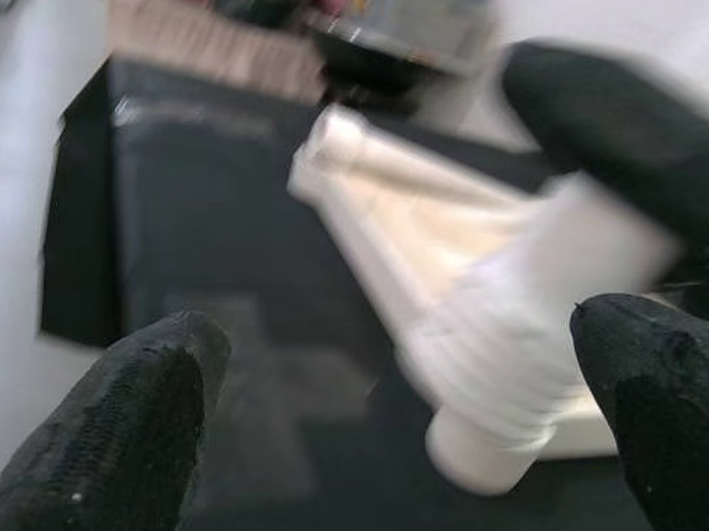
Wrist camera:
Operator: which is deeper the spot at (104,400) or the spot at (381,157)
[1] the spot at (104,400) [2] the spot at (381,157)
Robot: [2] the spot at (381,157)
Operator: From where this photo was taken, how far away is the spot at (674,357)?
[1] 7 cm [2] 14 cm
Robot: [1] 7 cm
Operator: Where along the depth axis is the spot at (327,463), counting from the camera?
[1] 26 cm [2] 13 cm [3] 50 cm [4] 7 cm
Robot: [1] 26 cm
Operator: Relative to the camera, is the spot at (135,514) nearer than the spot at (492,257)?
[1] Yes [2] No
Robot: [1] Yes
